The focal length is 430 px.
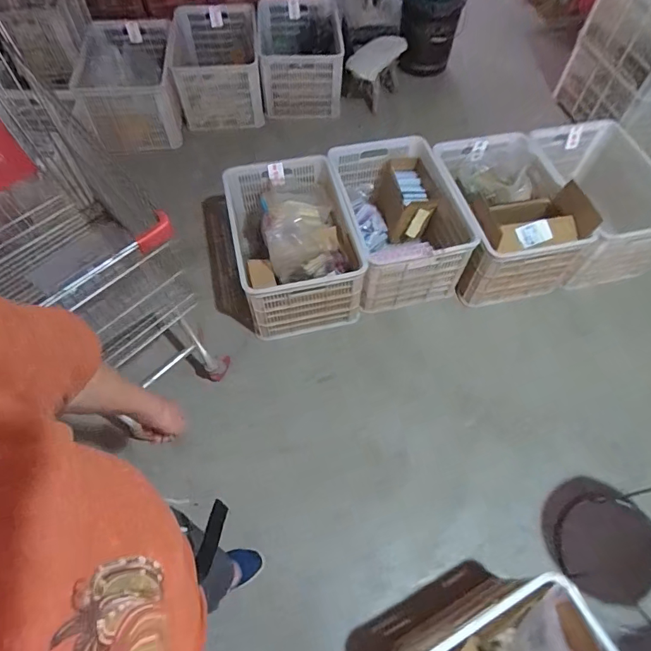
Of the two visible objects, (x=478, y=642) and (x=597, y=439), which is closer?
(x=478, y=642)

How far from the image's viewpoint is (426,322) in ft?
5.158

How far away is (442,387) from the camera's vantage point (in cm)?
149.5

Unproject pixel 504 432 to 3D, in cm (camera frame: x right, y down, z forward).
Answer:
(62.1, 37.4, 147.7)

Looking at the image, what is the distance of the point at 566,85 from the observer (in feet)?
7.070

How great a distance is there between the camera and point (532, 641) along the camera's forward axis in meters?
0.947

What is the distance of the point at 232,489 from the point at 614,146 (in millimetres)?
1994

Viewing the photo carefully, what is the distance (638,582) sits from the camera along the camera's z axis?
1.154 m

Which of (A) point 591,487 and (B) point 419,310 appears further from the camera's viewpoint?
(B) point 419,310

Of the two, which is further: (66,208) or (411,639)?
(66,208)

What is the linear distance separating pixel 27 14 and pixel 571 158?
6.854 ft

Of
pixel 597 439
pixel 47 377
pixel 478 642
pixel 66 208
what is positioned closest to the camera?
pixel 47 377

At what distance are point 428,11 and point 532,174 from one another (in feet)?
3.053

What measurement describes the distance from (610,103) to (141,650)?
2.537 m

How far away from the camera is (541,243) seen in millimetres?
1428

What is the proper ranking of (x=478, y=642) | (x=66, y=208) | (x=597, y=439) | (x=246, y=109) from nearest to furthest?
(x=478, y=642), (x=66, y=208), (x=597, y=439), (x=246, y=109)

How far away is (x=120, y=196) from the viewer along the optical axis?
1.269 metres

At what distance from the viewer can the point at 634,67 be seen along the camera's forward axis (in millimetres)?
1860

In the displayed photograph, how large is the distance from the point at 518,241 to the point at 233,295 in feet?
3.271

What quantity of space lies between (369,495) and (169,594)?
1.102 m

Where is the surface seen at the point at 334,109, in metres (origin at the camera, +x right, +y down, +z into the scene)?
(0.039, -0.982, 1.971)

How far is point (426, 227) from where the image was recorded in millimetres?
1649

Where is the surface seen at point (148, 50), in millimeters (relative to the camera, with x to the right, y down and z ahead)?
(-703, -1090, 1725)
